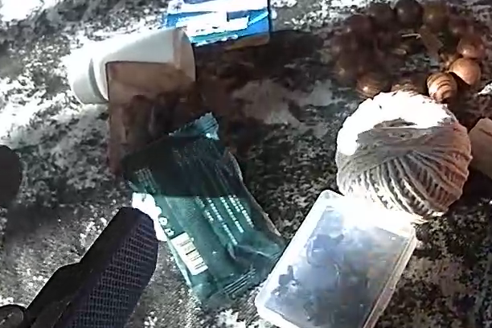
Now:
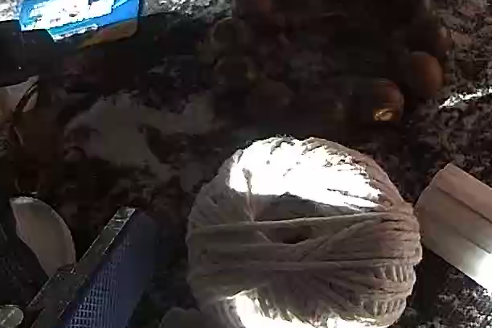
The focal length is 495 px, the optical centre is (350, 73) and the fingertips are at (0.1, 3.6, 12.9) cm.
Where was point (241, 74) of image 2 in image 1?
[353, 68]
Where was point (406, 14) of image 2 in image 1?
[457, 36]
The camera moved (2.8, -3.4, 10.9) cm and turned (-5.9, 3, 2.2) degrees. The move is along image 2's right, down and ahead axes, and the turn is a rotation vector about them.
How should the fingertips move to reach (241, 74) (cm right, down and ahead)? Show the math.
Match in image 1: (353, 68)
Lens distortion: small
Without the rotation = (353, 68) rotated by (5.9, -3, -2.2) degrees = (326, 17)
Shift in x = 326 − 241 = 85 px
Pixels from centre = 326 − 350 = -24 px
Depth = (focal length × move right − pixels from centre × move ahead) / shift = (495 × 2.8 − (-24) × 10.9) / 85 = (1386 − (-261.6)) / 85 = 1647.6 / 85 = 19.4 cm
Right of the camera = (x − centre x) × depth / focal length = (241 − 350) × 19.4 / 495 = -4.3 cm
Down from the camera = (y − centre y) × depth / focal length = (74 − 73) × 19.4 / 495 = 0.0 cm
Offset = (right, down, depth) − fingertips = (-4.3, 0.0, 19.4) − (0.1, 3.6, 12.9) = (-4.4, -3.6, 6.5) cm
Between the fingers? no
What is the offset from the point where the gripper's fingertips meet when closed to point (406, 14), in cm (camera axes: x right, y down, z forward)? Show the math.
Match in image 1: (457, 36)
Lens distortion: small
Without the rotation = (457, 36) rotated by (5.9, -3, -2.2) degrees = (429, -19)
Shift in y = -19 − 14 = -33 px
Pixels from centre = -19 − 73 = -92 px
Depth = (focal length × move down − pixels from centre × move ahead) / shift = (495 × (-3.4) − (-92) × 10.9) / (-33) = (-1683 − (-1002.8)) / (-33) = -680.2 / (-33) = 20.6 cm
Right of the camera = (x − centre x) × depth / focal length = (406 − 350) × 20.6 / 495 = 2.3 cm
Down from the camera = (y − centre y) × depth / focal length = (14 − 73) × 20.6 / 495 = -2.5 cm
Offset = (right, down, depth) − fingertips = (2.3, -2.5, 20.6) − (0.1, 3.6, 12.9) = (2.2, -6.1, 7.7) cm
Between the fingers? no
